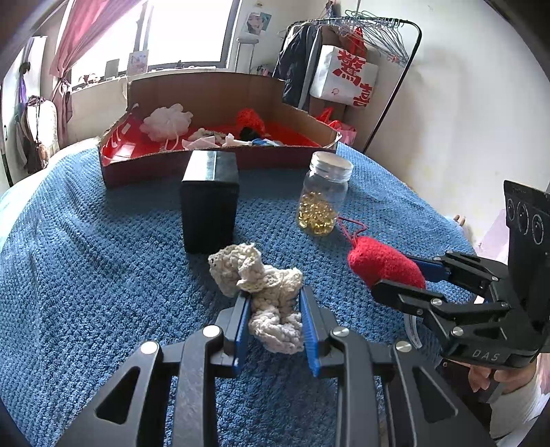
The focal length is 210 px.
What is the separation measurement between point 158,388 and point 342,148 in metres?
0.564

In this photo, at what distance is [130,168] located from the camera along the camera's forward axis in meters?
0.203

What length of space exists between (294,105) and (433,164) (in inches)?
31.39

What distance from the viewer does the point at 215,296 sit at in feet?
0.477

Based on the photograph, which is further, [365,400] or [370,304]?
[370,304]

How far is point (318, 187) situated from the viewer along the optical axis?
18.8cm

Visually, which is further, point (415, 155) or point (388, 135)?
point (388, 135)

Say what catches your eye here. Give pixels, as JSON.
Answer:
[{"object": "blue knitted blanket", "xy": [85, 240]}]

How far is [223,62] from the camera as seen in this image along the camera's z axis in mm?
1347

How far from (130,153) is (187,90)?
220 millimetres

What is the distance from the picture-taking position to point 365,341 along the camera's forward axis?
0.071 meters

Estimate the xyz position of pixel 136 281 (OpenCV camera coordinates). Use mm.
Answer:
(-109, 33, 138)

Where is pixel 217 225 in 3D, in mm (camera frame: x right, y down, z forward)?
(-44, -10, 155)

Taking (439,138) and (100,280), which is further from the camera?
(439,138)

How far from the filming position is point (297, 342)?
10.2cm

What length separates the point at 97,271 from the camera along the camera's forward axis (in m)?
0.130

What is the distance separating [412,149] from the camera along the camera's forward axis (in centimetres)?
83.8

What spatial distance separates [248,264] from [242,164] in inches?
8.13
